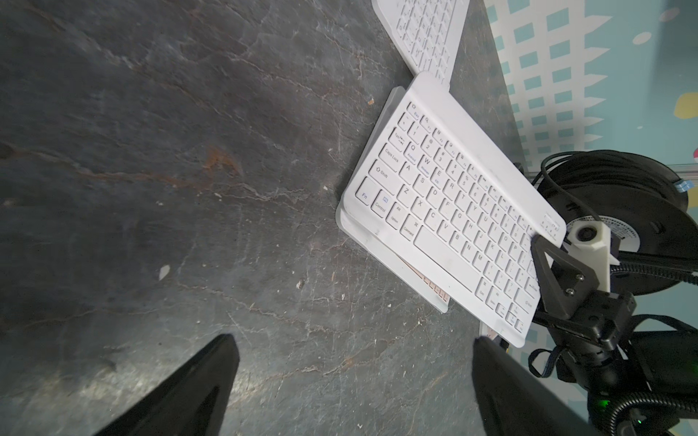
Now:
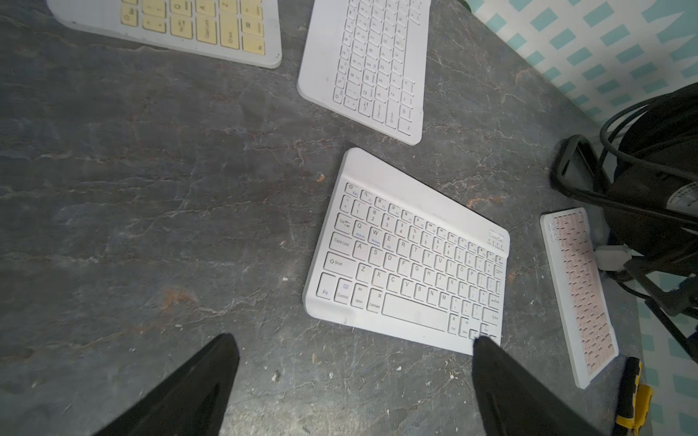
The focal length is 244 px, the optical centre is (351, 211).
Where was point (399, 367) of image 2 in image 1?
[390, 305]
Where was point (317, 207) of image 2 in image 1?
[363, 129]
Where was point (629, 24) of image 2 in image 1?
[574, 92]
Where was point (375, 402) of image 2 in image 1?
[368, 330]
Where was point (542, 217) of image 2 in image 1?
hidden
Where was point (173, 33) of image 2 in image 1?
out of view
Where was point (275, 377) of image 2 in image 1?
[299, 284]
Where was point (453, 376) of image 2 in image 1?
[419, 322]
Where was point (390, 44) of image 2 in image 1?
[443, 8]
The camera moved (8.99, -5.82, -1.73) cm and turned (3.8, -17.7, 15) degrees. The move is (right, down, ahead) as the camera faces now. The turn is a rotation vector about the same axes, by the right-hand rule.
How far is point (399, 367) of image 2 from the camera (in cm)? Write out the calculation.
Match in image 1: (390, 305)
Lens distortion: small, but non-square pixels can throw off triangulation
Estimated depth ~ 23.6 cm
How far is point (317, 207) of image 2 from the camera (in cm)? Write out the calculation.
Match in image 1: (363, 129)
Lens distortion: small
Corrected for the turn = (363, 129) rotated by (-3.8, 17.7, -15) degrees = (419, 133)
Shift in x = 419 - 317 = 102 px
Pixels from centre = 419 - 351 = 68 px
Depth = (focal length * move right - pixels from centre * move ahead) / shift = (244 * 8.99 - 68 * (-1.73)) / 102 = (2193.56 - (-117.64)) / 102 = 2311.2 / 102 = 22.7 cm
